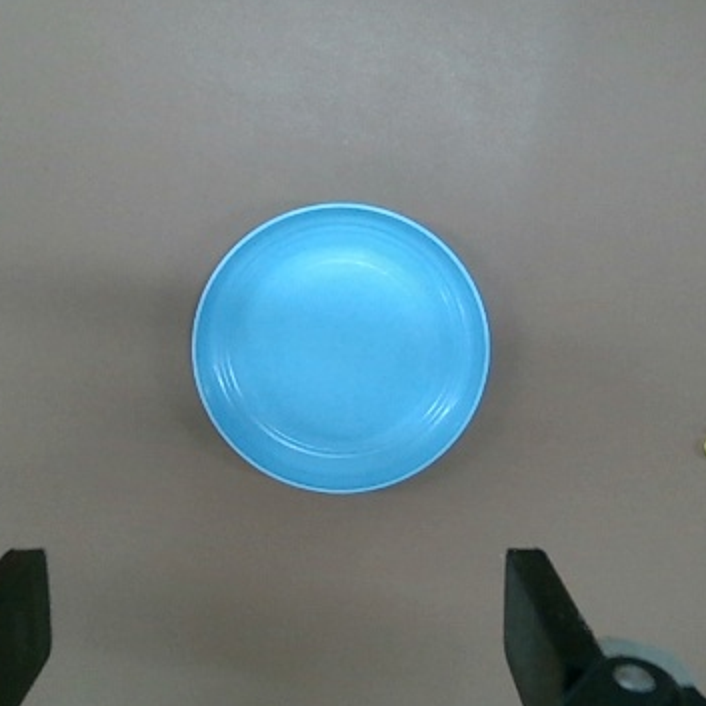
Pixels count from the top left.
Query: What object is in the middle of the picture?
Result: A blue plate
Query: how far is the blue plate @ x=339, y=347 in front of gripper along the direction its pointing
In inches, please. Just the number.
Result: 14.6
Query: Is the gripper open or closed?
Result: It is open
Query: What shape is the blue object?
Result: It is round.
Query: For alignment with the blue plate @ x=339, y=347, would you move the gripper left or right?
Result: right
